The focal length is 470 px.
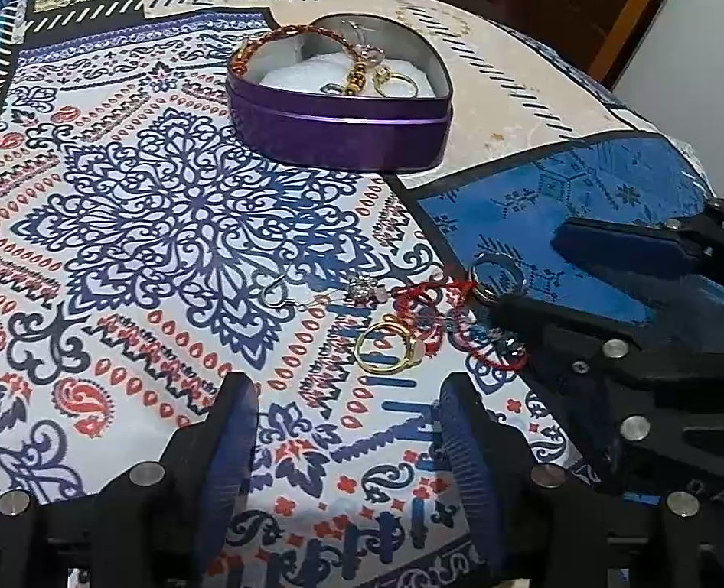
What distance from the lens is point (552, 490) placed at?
2.90 inches

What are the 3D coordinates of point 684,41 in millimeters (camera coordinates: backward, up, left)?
(-815, 593, -789)

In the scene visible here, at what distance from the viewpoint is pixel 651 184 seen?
0.676 ft

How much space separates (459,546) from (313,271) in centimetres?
10.0

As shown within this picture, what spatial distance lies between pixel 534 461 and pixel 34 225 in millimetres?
174

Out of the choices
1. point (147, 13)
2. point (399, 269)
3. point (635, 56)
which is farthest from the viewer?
point (635, 56)

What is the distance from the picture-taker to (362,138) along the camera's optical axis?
0.585 ft

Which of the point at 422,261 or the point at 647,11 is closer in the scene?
the point at 422,261

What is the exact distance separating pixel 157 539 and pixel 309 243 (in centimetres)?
11.9

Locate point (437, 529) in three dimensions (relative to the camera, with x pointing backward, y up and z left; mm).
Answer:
(-112, -62, -20)

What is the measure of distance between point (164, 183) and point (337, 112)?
75 millimetres

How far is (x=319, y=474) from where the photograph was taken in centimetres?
11.5

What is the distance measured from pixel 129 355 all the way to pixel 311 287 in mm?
66

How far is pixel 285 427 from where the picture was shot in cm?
12.3

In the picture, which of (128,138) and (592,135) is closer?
(128,138)

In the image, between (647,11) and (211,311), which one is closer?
(211,311)

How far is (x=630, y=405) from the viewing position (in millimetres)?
102

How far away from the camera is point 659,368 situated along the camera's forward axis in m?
0.10

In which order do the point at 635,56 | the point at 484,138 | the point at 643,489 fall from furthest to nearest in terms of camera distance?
the point at 635,56, the point at 484,138, the point at 643,489

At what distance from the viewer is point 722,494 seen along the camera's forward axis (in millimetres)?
73

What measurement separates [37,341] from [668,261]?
0.21 meters

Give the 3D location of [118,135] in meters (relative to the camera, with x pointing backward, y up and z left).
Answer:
(-0.188, 0.072, 0.113)

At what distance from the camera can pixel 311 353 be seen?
14.3 cm
